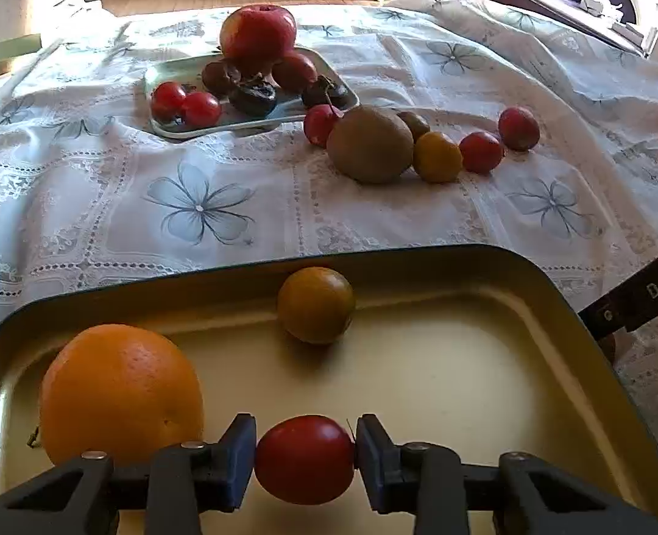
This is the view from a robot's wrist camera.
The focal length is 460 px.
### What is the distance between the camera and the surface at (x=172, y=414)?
14.9 centimeters

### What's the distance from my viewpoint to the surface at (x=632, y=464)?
16.7 centimeters

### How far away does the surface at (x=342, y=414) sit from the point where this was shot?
20.1 centimeters

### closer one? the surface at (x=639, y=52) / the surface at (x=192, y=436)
The surface at (x=192, y=436)

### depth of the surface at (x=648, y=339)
19.4 centimeters

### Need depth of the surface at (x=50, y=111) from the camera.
40.0 centimeters

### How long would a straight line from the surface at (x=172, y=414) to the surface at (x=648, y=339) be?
23.0 centimeters

